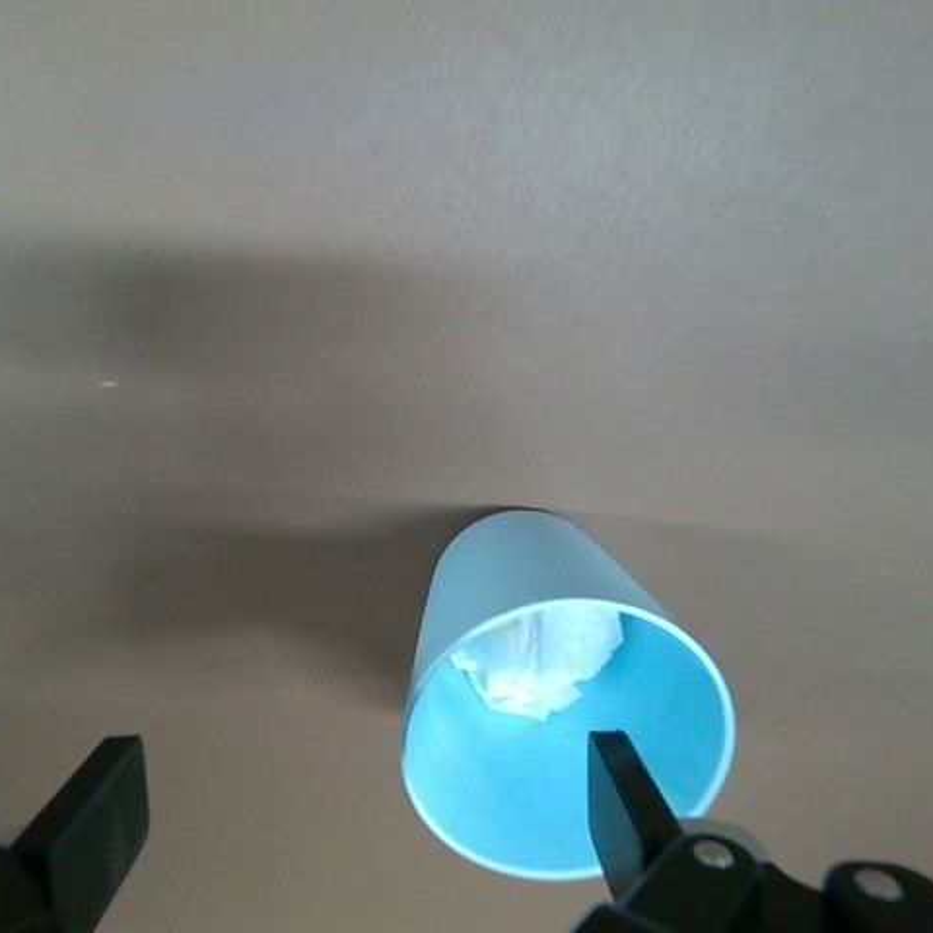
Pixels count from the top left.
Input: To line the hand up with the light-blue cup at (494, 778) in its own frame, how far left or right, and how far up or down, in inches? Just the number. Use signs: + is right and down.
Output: +1.3, +1.2
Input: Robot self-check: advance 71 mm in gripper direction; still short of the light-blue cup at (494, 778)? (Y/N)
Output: N
